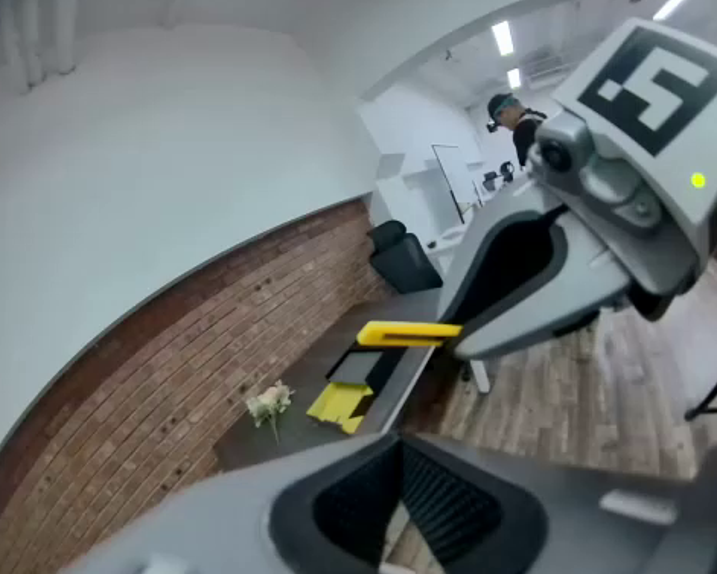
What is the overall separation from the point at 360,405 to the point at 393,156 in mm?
1786

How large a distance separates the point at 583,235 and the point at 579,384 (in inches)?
56.86

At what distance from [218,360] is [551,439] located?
1659mm

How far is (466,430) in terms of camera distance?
1.04 metres

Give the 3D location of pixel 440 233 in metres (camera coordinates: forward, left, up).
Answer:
(2.452, -0.895, 0.609)

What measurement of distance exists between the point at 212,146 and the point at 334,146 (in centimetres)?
82.2

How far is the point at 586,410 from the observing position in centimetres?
70.9

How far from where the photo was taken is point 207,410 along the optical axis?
89.7cm

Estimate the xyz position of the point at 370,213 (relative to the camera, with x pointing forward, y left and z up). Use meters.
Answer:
(1.894, -0.094, 0.606)

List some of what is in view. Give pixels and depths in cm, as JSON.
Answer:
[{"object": "pen", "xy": [410, 332], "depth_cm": 12.2}]

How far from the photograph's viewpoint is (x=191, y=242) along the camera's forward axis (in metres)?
0.91

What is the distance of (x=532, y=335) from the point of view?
0.09m

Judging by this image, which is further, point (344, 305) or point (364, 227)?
point (364, 227)

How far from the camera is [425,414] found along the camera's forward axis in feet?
4.24

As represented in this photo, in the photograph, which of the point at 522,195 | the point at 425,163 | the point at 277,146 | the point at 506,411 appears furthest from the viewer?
the point at 425,163

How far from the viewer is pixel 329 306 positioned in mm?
1484

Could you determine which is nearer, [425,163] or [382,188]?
[382,188]

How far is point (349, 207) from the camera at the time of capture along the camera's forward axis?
1760 millimetres
